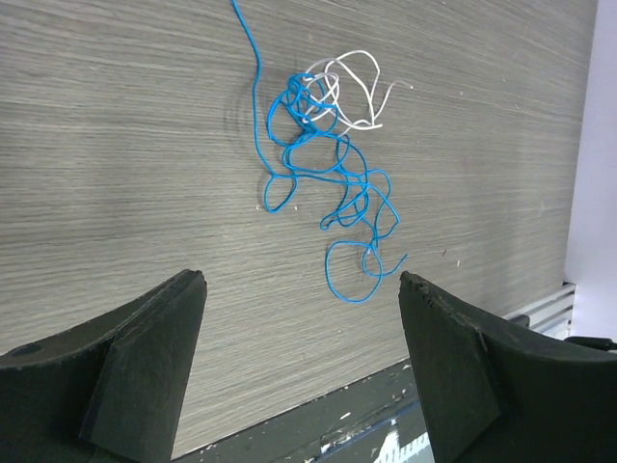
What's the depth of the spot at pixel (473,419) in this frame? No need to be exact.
Around 8cm.
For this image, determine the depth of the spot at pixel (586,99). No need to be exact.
Around 63cm.
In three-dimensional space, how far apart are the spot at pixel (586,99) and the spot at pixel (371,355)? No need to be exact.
Around 59cm.
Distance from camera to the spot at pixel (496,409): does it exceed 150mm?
No.
